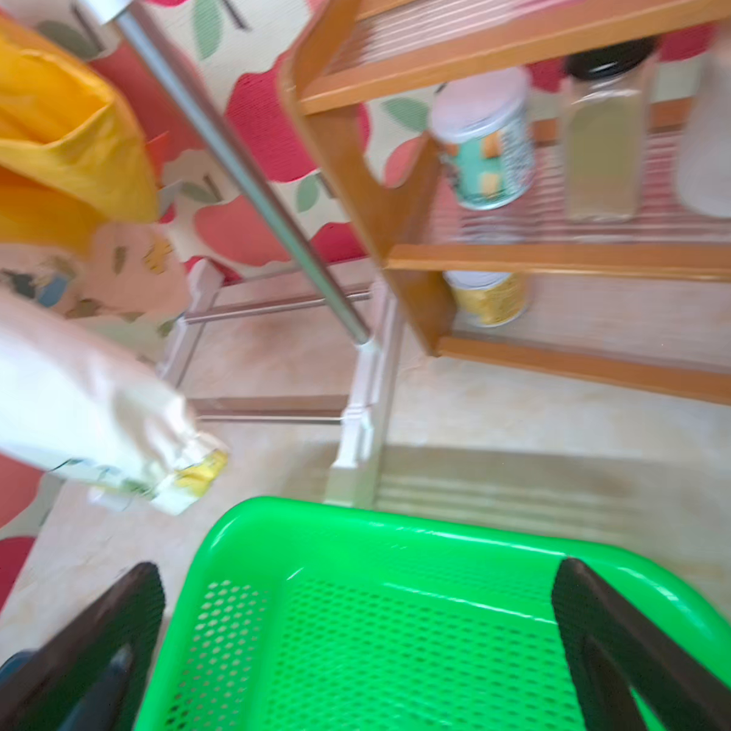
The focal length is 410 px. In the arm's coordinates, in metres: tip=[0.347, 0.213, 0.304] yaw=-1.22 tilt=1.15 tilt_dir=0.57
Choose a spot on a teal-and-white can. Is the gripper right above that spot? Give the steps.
Teal-and-white can: pixel (481, 128)
Where the gripper would land: (523, 650)
Offset right in the image ≈ 0.062 m, after correcting for the viewing angle (in raw pixels, the point is left of the landing spot)
Offset up in the image ≈ 0.256 m
Image right, in the arm's axes = (cos(yaw), sin(yaw)) = (cos(-1.22), sin(-1.22)) = (0.344, -0.939)
Image up, in the arm's axes = (-sin(yaw), cos(yaw)) = (0.939, 0.344)
Move = offset right × image right + offset up × image up = 0.062 × (0.344, -0.939) + 0.256 × (0.939, 0.344) = (0.262, 0.030) m
Goal = tip + move = (0.347, 0.213) + (0.262, 0.030) = (0.609, 0.243) m
Distance to move = √(0.262² + 0.030²) = 0.264 m
Lined up (within 0.02 m)? 0.264 ≥ 0.02, so no
